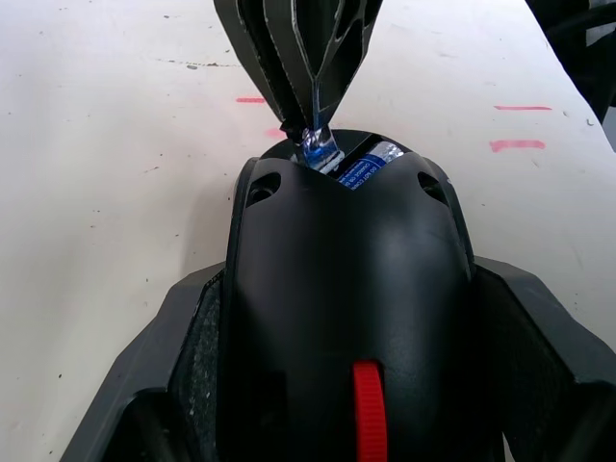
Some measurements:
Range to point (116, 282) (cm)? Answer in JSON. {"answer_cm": 10.4}
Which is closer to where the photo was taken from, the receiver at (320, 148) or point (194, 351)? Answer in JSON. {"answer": "point (194, 351)"}
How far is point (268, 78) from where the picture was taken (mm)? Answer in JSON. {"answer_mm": 79}
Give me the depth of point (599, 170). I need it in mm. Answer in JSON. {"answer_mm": 135}
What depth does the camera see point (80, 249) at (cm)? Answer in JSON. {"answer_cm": 10.8}
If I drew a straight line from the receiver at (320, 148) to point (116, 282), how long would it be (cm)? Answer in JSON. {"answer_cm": 6.7}
